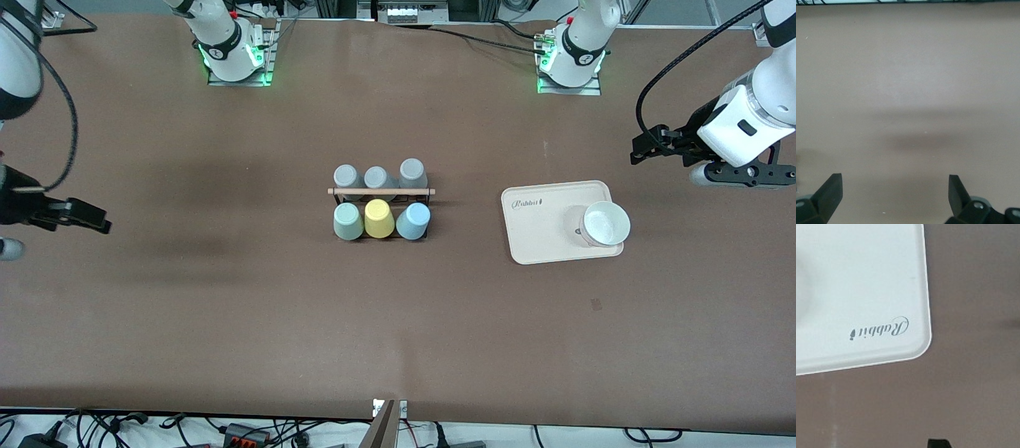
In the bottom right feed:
What's the distance to the cream tray at pixel (852,279) from the camera position?
a) 398 millimetres b) 1127 millimetres c) 797 millimetres d) 563 millimetres
d)
Depth estimate for the point at (972,247), please.
a) 591 millimetres b) 834 millimetres c) 1177 millimetres d) 1661 millimetres
a)
Compute the depth of the point at (990,346) in camera coordinates.
a) 646 millimetres b) 294 millimetres
a)
I'm trying to figure out if the point at (897,227) or the point at (953,370) is closer to the camera. Which?
a) the point at (897,227) b) the point at (953,370)
a)
